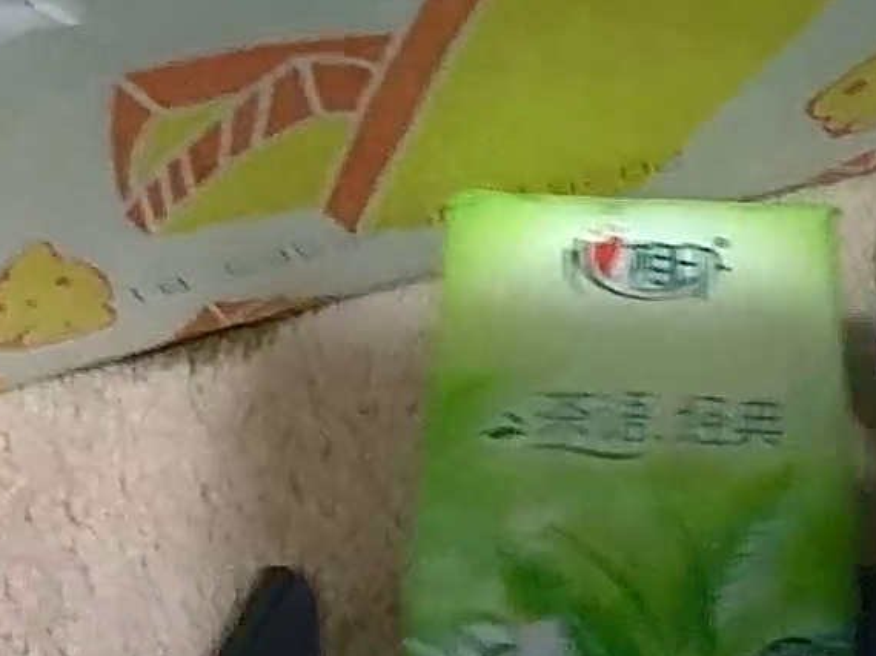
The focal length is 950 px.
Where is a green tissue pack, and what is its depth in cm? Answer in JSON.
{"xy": [629, 593], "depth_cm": 10.3}
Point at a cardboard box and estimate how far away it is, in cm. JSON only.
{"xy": [125, 3], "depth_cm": 7.6}
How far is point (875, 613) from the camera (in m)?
0.100
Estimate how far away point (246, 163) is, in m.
0.106
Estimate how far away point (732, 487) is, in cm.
10.7
